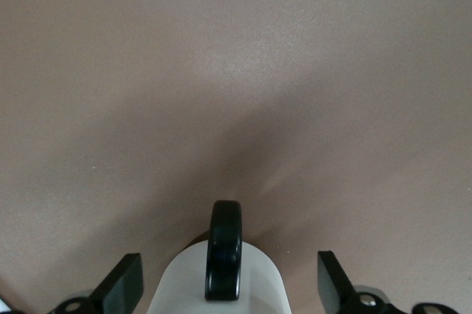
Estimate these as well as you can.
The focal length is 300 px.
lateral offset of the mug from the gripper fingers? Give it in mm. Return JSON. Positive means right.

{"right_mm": -23}

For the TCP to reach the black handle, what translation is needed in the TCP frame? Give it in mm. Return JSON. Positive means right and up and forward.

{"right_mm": -1, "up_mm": 13, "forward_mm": -17}

